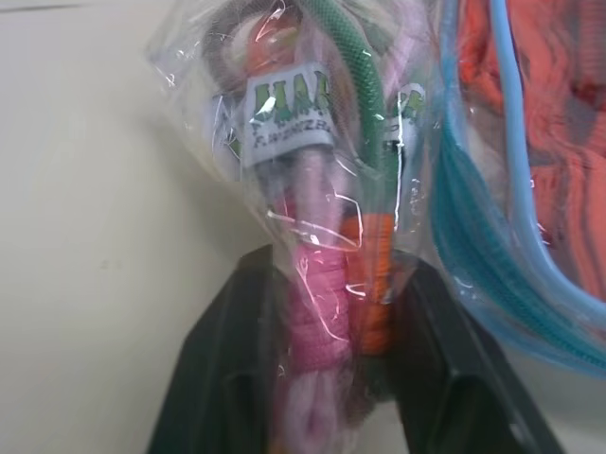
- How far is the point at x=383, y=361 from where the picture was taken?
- About 0.072 m from the camera.
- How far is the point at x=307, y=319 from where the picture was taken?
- About 0.068 m from the camera.
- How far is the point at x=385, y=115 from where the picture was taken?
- About 0.078 m from the camera.
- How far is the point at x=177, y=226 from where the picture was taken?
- About 0.121 m from the camera.
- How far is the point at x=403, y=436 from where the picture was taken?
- About 0.067 m from the camera.
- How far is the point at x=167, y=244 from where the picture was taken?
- About 0.119 m from the camera.
